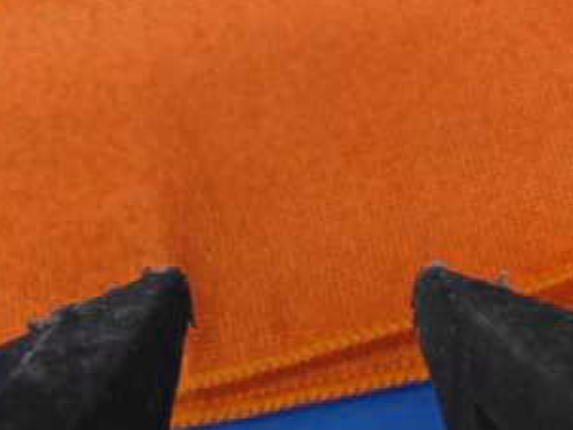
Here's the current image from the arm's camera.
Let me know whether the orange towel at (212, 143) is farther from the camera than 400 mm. No
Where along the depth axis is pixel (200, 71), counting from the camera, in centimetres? That's 34.4 cm.
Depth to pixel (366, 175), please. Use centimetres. Roughly 32.2 cm.
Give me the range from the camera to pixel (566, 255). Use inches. Depth: 12.1 in.
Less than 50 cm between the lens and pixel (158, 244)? Yes
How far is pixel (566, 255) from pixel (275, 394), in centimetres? The distance is about 7.9 cm.
